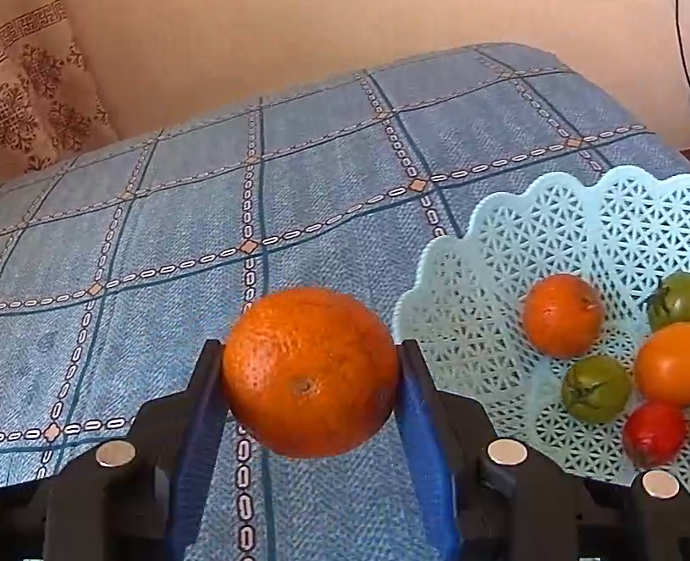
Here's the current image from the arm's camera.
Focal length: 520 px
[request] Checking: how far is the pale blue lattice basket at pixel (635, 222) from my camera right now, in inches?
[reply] That's 9.6 inches.
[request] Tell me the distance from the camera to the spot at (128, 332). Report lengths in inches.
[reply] Approximately 13.0 inches.
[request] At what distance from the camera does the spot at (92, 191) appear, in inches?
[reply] Looks like 19.3 inches.
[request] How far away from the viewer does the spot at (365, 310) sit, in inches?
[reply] Around 4.5 inches.
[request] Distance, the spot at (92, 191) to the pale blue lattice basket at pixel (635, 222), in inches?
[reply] 19.2 inches
